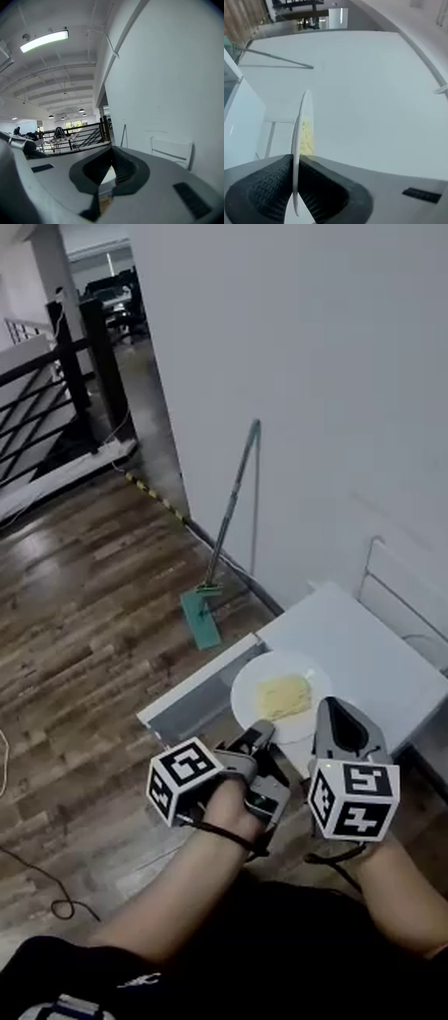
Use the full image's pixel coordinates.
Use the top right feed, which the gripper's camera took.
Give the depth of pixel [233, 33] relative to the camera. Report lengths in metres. 0.853m
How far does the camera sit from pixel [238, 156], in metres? 0.356m
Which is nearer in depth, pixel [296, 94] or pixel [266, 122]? pixel [266, 122]
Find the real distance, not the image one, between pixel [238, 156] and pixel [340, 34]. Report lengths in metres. 1.508m
